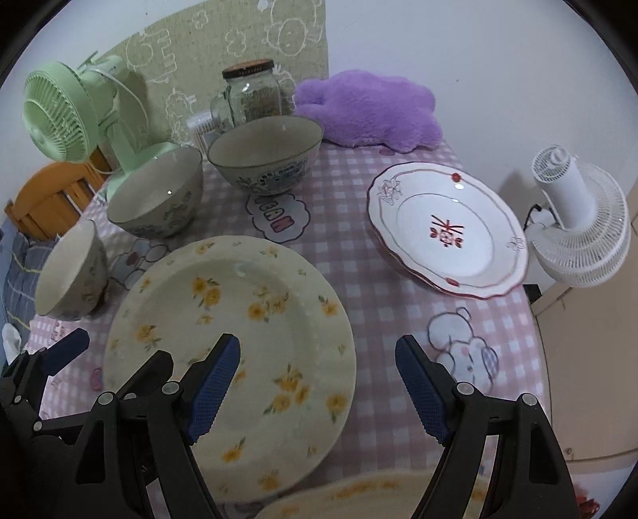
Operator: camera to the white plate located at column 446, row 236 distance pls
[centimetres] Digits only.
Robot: 22.6
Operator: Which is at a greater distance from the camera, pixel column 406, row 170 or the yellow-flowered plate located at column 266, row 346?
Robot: pixel column 406, row 170
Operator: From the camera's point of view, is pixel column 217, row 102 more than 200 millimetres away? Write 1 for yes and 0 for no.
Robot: 1
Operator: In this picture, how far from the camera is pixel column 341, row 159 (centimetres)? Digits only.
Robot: 30.9
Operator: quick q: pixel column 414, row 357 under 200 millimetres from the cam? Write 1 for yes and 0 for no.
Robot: 1
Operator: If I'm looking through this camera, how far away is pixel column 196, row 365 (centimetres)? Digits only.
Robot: 8.4
